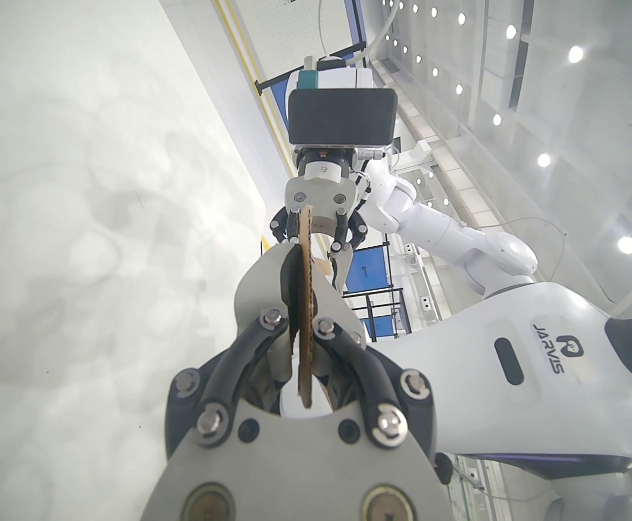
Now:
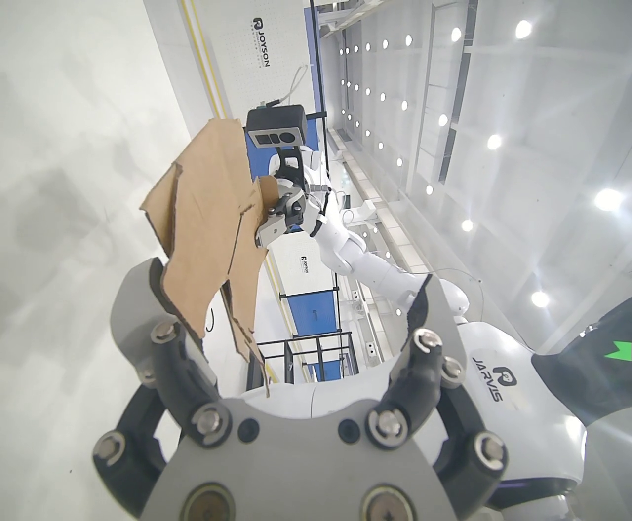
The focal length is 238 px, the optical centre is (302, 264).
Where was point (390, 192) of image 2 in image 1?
[449, 127]
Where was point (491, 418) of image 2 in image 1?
[547, 391]
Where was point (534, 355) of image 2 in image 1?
[609, 320]
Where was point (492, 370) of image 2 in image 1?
[555, 339]
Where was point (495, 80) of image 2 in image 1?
out of view
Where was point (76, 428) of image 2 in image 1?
[140, 391]
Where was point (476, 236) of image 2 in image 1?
[554, 172]
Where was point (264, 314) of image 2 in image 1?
hidden
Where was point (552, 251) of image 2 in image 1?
out of view
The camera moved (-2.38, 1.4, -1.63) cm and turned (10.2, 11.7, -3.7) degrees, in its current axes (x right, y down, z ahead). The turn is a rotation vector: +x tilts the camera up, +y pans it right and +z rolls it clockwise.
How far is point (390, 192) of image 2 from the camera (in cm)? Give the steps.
In image 1: (449, 127)
Lens distortion: too large to triangulate
Depth ≈ 638.0 cm
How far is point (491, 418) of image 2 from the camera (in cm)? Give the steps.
In image 1: (547, 391)
Lens distortion: too large to triangulate
Depth ≈ 32.1 cm
